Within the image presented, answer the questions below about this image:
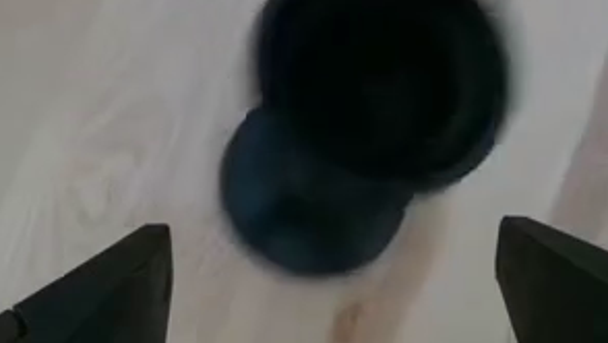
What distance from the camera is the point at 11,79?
9.85 inches

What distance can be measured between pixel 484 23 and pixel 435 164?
0.019 metres

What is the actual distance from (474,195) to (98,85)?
0.480 feet

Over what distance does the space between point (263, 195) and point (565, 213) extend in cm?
10.9

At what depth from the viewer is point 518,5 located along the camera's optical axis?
257 millimetres

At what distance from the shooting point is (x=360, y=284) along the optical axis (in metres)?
0.244

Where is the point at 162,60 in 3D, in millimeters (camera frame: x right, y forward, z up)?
(-54, 252, 42)

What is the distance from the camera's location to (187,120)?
24.9 cm

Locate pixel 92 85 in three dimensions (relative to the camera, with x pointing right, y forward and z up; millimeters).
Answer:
(-81, 250, 33)

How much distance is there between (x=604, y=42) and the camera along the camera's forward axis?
0.256m

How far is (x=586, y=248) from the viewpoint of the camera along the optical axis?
9.5 cm

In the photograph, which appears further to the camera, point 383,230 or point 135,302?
point 383,230

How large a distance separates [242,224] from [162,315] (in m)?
0.140

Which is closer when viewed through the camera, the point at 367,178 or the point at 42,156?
the point at 367,178

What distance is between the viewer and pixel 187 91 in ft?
0.822

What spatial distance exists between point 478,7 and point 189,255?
0.586 feet

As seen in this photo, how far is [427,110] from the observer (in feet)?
0.314

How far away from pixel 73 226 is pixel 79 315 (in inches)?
7.16

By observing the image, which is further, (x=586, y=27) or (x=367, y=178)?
(x=586, y=27)

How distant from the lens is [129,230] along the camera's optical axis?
0.802 feet

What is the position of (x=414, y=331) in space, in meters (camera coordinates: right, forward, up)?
(0.039, 0.242, -0.056)
